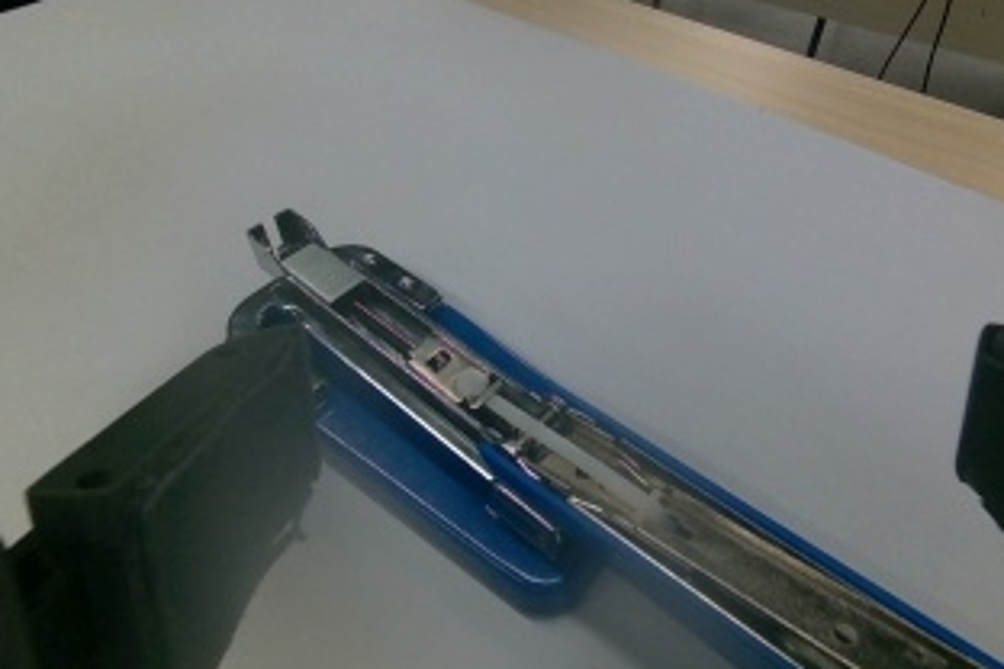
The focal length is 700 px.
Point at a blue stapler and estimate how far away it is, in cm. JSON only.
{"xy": [551, 500], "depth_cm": 14.9}
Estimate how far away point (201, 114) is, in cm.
32.0
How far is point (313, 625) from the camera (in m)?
0.160
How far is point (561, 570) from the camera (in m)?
0.158
